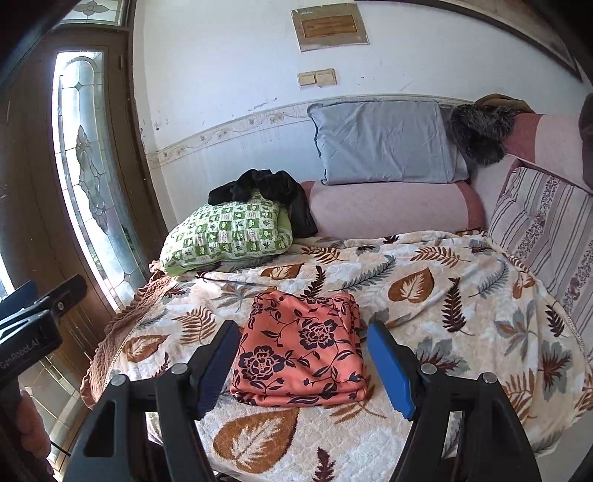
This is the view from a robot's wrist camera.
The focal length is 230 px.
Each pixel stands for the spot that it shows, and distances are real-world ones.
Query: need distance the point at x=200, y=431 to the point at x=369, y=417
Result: 11.5 inches or so.
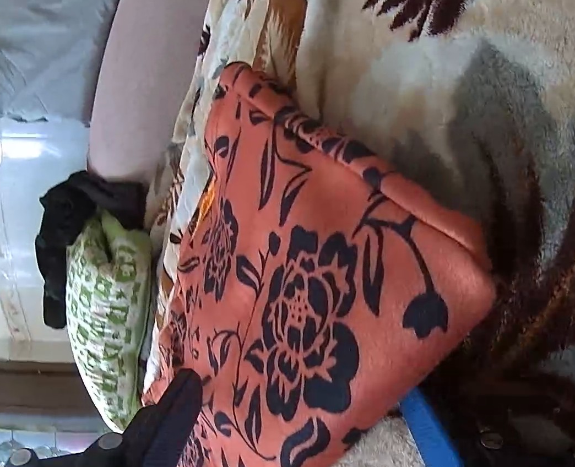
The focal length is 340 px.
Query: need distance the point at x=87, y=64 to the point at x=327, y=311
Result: 27.2 inches or so.
